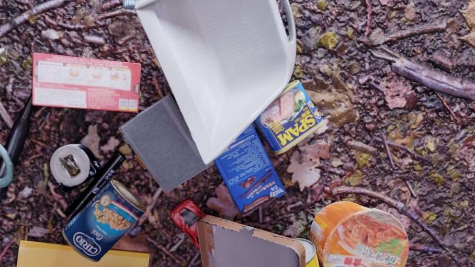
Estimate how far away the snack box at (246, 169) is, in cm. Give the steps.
Opposite edges: (240, 134), (273, 200)
Real span ~ 12.4 cm
Apparent span = sqrt((273 - 240)**2 + (200 - 134)**2) = 74 px
Focal length ~ 480 px
Depth = focal length * real span / apparent span = 480 * 12.4 / 74 = 80.4 cm
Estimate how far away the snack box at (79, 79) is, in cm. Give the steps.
Opposite edges: (32, 79), (139, 86)
Real span ~ 16.1 cm
Apparent span = sqrt((139 - 32)**2 + (86 - 79)**2) = 107 px
Depth = focal length * real span / apparent span = 480 * 16.1 / 107 = 72.2 cm
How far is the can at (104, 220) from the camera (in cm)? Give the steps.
Opposite edges: (132, 192), (75, 251)
Real span ~ 12.7 cm
Apparent span = sqrt((132 - 75)**2 + (251 - 192)**2) = 82 px
Depth = focal length * real span / apparent span = 480 * 12.7 / 82 = 74.3 cm
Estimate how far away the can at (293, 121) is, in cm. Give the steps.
Opposite edges: (261, 135), (311, 101)
Real span ~ 9.9 cm
Apparent span = sqrt((311 - 261)**2 + (135 - 101)**2) = 60 px
Depth = focal length * real span / apparent span = 480 * 9.9 / 60 = 79.2 cm
